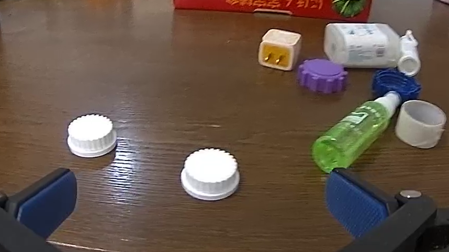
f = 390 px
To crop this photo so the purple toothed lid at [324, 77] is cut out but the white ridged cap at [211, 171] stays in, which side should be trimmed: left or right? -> right
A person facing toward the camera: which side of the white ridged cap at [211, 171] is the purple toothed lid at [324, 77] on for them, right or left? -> left
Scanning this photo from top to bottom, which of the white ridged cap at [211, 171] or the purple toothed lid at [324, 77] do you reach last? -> the white ridged cap
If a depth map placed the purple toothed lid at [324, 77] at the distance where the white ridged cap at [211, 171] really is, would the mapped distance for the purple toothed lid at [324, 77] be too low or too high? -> too low
